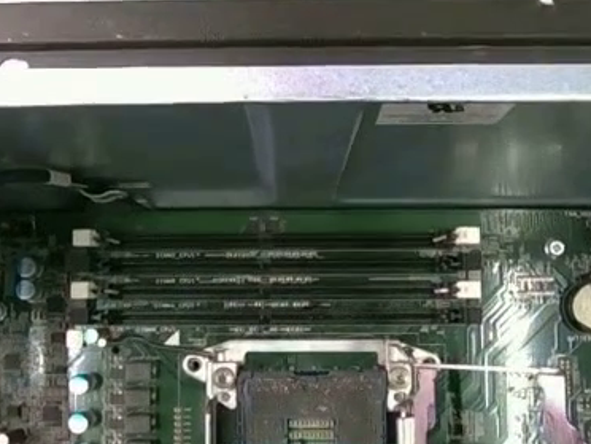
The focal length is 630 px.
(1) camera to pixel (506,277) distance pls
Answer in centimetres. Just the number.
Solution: 25.7
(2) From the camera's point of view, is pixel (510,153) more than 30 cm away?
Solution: nope
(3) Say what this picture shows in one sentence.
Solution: The picture shows a green motherboard with a row of memory slots and a metal-framed CPU socket, mounted inside a computer case.
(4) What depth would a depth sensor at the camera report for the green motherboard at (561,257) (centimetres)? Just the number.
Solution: 25.9
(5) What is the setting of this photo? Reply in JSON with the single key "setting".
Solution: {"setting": "inside an open metal computer case"}
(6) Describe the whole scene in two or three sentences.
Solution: A green circuit board fills the lower part of the view, with long dark memory slots running across it and a silvery CPU socket frame below them. Small capacitors sit on the left, and part of a round coin battery shows at the right edge. Above the board is the grey metal wall of the case, with a white label near the top right and some wires on the left.
